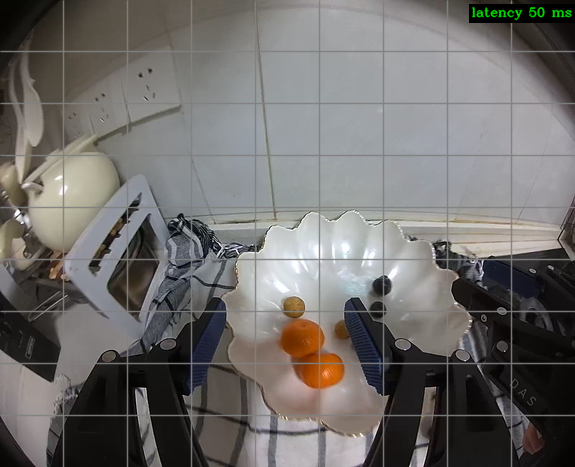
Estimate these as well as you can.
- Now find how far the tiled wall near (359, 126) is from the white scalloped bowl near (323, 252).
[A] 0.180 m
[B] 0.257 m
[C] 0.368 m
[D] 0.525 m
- [A]
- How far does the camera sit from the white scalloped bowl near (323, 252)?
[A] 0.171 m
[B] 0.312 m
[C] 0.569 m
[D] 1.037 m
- [B]
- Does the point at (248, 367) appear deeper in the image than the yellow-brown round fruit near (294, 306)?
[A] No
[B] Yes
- [A]
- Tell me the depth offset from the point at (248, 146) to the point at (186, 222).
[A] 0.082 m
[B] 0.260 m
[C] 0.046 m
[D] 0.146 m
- [C]
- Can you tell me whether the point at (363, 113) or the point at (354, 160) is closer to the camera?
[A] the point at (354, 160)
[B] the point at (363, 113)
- [B]
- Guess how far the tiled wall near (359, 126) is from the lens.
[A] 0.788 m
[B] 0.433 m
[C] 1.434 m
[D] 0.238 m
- [D]
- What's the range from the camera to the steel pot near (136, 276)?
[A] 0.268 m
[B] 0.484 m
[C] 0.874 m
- [A]
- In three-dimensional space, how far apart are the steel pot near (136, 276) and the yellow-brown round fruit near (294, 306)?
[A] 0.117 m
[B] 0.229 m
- [B]
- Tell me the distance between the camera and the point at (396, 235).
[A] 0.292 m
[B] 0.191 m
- [A]
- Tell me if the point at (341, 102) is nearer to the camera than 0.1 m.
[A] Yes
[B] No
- [B]
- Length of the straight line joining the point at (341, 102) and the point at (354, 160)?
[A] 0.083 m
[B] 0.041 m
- [A]
